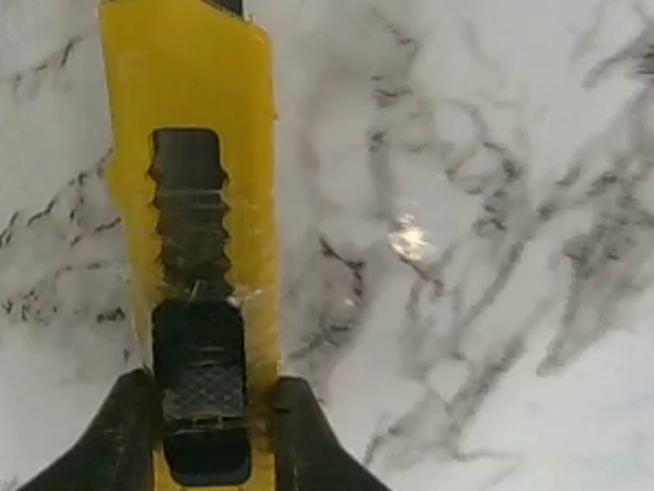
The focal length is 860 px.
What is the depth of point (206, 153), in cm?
11.7
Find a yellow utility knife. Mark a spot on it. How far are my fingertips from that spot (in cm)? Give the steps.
Where the fingertips would meet: at (219, 397), depth ≈ 14.9 cm
Yellow utility knife: at (188, 66), depth ≈ 11.1 cm
Ahead = object depth − fingertip depth = 11.1 − 14.9 = -3.8 cm
Right of the fingertips ≈ -0.2 cm
Down from the fingertips ≈ -4.8 cm
Total distance = √(ahead² + right² + down²) = √((-3.8)² + (-0.2)² + (-4.8)²) = 6.1 cm
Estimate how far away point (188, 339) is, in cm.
13.1
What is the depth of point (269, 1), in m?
0.14
